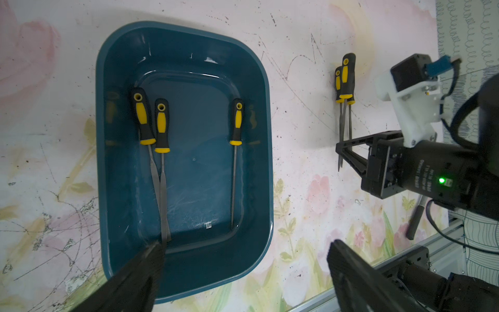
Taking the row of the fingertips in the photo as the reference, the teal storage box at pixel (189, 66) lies above it.
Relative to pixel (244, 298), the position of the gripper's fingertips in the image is higher.
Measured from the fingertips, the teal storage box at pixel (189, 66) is 21 centimetres away.
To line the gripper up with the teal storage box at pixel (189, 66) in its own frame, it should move 7 centimetres left and 8 centimetres up.
